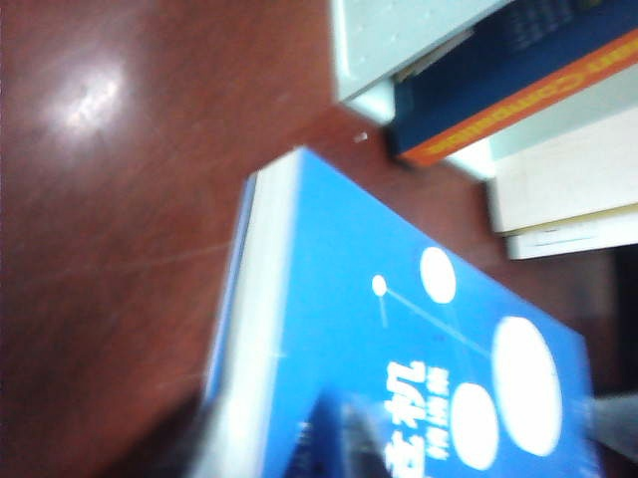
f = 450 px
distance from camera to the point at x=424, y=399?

13.2 cm

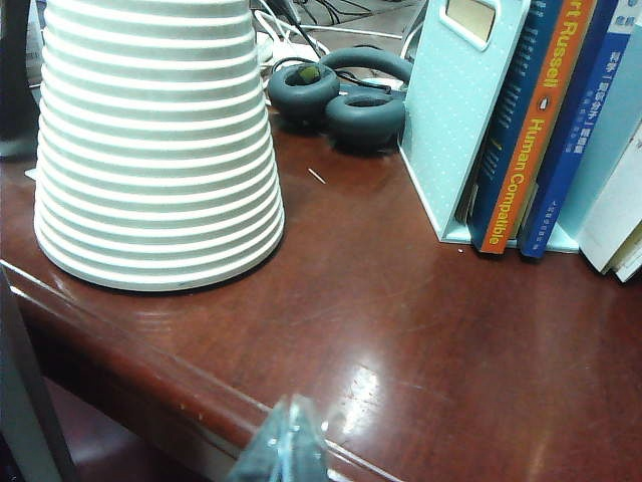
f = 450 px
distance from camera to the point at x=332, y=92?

47.5 cm

